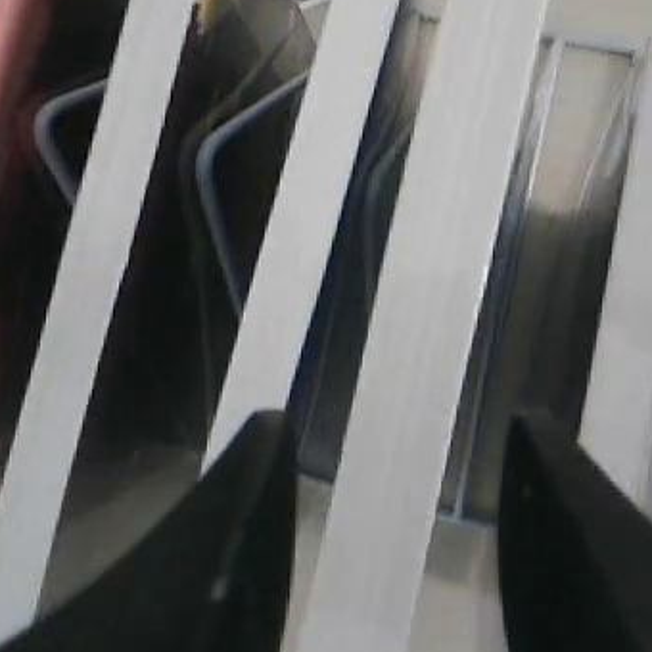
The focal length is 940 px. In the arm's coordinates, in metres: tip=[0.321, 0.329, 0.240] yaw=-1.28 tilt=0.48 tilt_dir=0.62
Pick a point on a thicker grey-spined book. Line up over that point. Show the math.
Thicker grey-spined book: at (459, 190)
Spot straight below the gripper: (435, 442)
Offset right in the image ≈ 0.002 m
Offset up in the image ≈ 0.043 m
Image right, in the arm's axes = (cos(yaw), sin(yaw)) = (cos(-1.28), sin(-1.28)) = (0.287, -0.958)
Image up, in the arm's axes = (-sin(yaw), cos(yaw)) = (0.958, 0.287)
Move = offset right * image right + offset up * image up = 0.002 * (0.287, -0.958) + 0.043 * (0.958, 0.287) = (0.042, 0.010) m
Target = tip + move = (0.321, 0.329) + (0.042, 0.010) = (0.363, 0.339) m
Distance to move = sqrt(0.042^2 + 0.010^2) = 0.043 m
Lined up already (within 0.02 m)? 0.043 >= 0.02, so no
